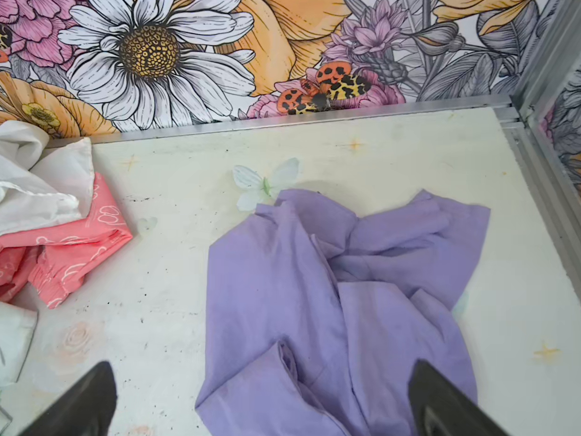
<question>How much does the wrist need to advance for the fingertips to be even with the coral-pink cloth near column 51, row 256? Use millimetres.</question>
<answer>Around 291 millimetres to go.</answer>
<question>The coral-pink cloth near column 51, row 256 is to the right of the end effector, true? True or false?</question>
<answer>False.</answer>
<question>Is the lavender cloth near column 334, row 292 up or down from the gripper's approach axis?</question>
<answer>Go down.</answer>
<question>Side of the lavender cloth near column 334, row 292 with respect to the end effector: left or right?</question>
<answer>I'd say right.</answer>
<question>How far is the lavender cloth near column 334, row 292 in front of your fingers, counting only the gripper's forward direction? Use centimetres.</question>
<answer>Something like 18 centimetres.</answer>
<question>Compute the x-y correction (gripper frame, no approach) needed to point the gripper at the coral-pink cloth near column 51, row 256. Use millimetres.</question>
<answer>It's 280 millimetres left and 172 millimetres down.</answer>
